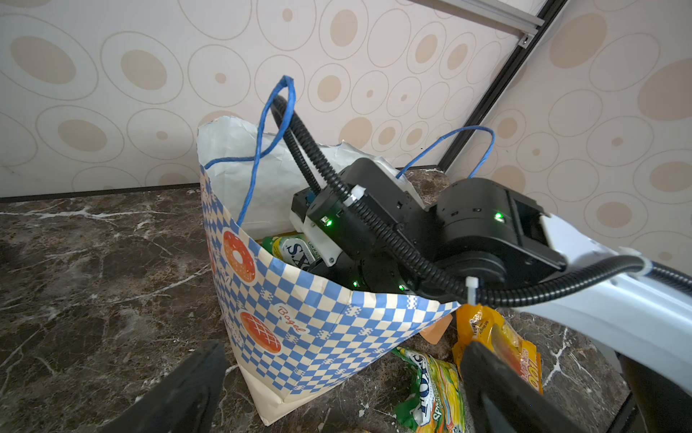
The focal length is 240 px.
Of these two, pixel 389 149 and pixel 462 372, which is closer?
pixel 462 372

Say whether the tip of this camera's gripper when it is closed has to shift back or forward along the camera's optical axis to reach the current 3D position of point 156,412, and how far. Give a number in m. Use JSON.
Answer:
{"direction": "back", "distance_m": 0.033}

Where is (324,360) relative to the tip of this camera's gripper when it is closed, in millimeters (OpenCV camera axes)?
(-17, 76, 134)

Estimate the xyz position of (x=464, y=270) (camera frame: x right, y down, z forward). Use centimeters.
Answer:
(7.8, 3.3, 15.7)

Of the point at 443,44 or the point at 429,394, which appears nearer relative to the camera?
the point at 429,394

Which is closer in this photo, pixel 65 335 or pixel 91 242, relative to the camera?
pixel 65 335

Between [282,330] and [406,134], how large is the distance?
69.7 cm

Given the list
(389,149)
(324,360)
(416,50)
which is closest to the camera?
(324,360)

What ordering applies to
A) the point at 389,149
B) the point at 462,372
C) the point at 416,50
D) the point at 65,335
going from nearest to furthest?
the point at 462,372 → the point at 65,335 → the point at 416,50 → the point at 389,149

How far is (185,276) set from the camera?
0.414 m

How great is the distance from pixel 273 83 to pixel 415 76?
0.361 m

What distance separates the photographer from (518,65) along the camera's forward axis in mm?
692

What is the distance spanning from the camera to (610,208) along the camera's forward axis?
58.0 cm

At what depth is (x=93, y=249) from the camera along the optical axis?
400 mm

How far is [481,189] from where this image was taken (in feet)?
0.606

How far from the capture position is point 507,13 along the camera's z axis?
1.841 feet

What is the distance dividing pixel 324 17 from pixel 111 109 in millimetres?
401

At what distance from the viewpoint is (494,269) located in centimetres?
15.0

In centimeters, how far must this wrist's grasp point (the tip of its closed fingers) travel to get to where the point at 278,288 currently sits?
9.2

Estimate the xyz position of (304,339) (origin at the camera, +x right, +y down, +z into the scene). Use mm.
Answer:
(-33, 97, 206)

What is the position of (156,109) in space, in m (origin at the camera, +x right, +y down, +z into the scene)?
(-0.339, -0.181, 0.439)

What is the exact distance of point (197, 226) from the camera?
0.478m

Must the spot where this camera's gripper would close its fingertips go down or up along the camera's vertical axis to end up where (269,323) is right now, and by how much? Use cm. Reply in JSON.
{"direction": "down", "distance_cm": 3.4}

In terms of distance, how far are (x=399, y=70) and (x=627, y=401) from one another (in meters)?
0.843

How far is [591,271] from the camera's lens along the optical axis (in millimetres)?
153

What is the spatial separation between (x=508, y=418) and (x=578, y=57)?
2.808ft

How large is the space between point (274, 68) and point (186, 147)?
0.240 m
